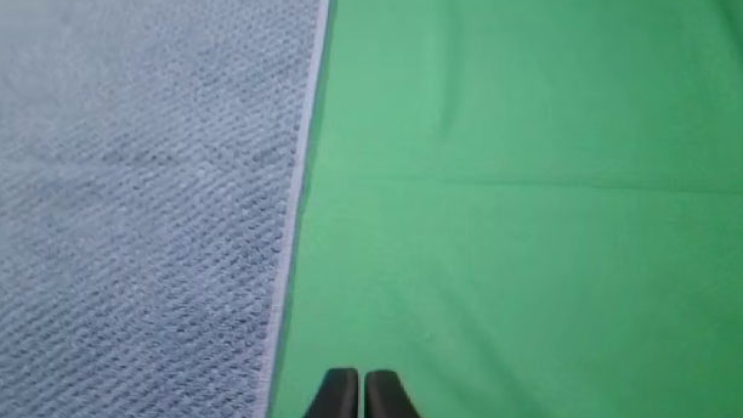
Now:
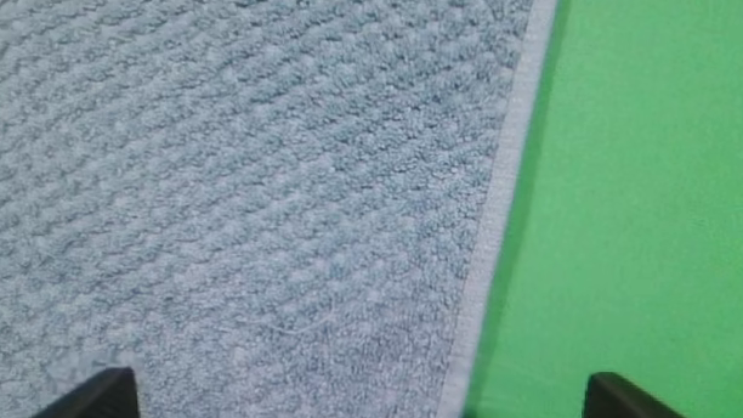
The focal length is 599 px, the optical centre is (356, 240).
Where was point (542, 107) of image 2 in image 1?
[326, 67]
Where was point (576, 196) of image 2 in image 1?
[344, 96]
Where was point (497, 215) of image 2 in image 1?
[311, 107]
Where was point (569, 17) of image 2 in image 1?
[333, 36]
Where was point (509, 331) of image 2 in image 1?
[321, 151]
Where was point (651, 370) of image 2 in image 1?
[384, 155]
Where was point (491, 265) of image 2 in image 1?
[310, 126]
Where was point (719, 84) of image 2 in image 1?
[395, 50]
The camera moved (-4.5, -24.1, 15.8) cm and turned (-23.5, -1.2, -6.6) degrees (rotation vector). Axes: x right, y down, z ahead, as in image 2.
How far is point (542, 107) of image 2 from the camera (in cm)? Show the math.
Same point in image 1: (326, 67)
Lens distortion: small
Without the rotation = (326, 67) rotated by (23.5, 1.2, 6.6) degrees = (375, -257)
Disparity in y = -257 - 107 = -364 px
Pixels from centre = -257 - 240 = -497 px
Depth = (focal length * move down - pixels from centre * move ahead) / disparity = (599 * (-24.1) - (-497) * 15.8) / (-364) = (-14435.9 - (-7852.6)) / (-364) = -6583.3 / (-364) = 18.1 cm
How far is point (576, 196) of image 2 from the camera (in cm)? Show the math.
Same point in image 1: (344, 96)
Lens distortion: small
Without the rotation = (344, 96) rotated by (23.5, 1.2, 6.6) degrees = (392, -211)
Disparity in y = -211 - 196 = -407 px
Pixels from centre = -211 - 240 = -451 px
Depth = (focal length * move down - pixels from centre * move ahead) / disparity = (599 * (-24.1) - (-451) * 15.8) / (-407) = (-14435.9 - (-7125.8)) / (-407) = -7310.1 / (-407) = 18.0 cm
